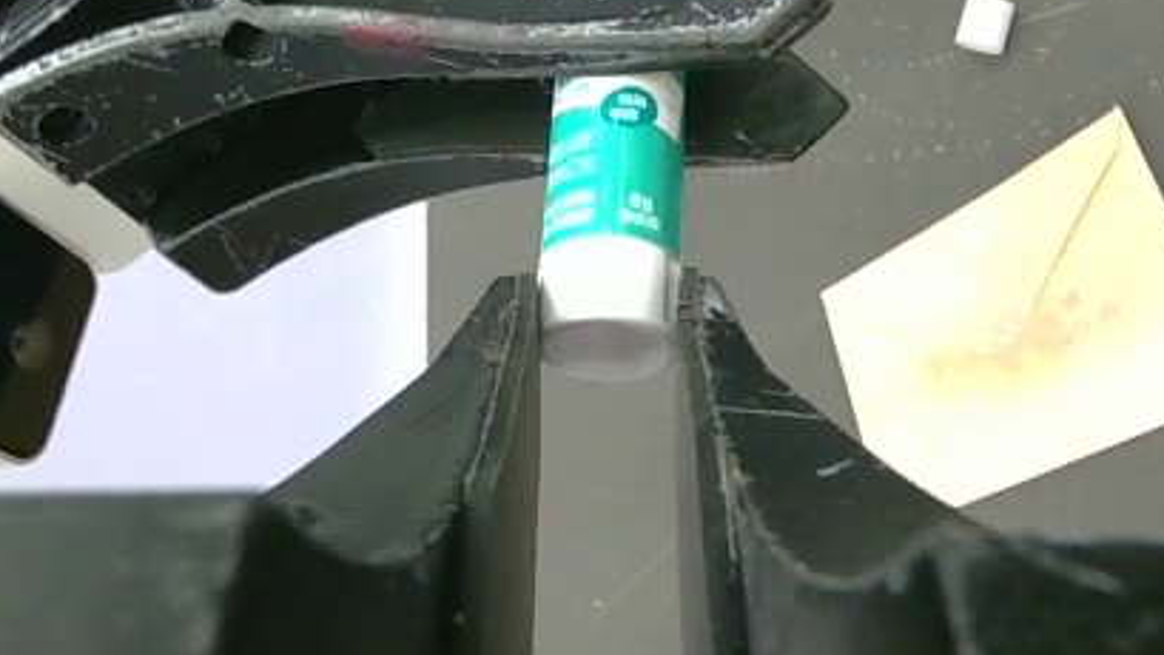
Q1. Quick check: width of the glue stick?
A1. roughly 18 millimeters

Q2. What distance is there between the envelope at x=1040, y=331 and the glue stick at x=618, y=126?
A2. roughly 326 millimeters

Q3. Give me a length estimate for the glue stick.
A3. roughly 42 millimeters

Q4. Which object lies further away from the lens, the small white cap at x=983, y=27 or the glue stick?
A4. the small white cap

